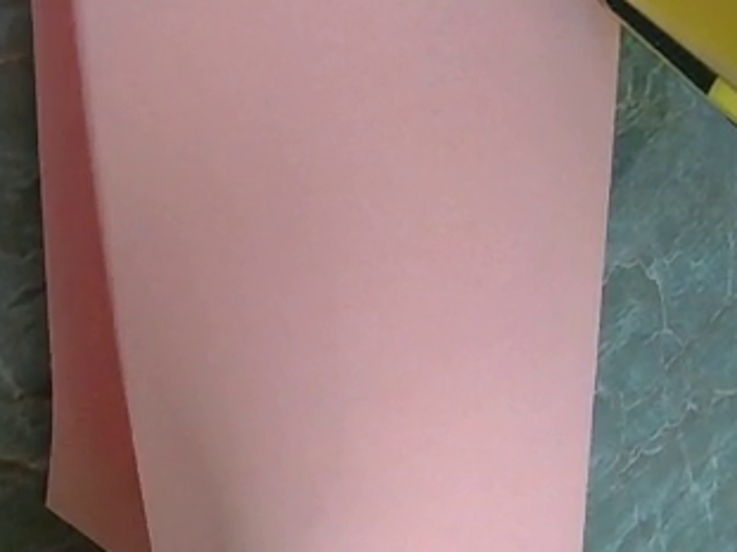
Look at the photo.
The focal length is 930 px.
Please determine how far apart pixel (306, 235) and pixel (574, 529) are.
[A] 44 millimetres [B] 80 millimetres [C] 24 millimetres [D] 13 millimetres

[B]

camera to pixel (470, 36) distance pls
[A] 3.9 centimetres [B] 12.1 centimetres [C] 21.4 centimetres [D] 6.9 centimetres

[B]

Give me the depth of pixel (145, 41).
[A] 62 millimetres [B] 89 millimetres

[B]

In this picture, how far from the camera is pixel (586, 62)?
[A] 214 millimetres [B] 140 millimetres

[B]

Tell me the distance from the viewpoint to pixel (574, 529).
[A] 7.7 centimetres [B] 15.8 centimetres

[B]

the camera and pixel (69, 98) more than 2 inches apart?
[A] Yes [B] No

[A]

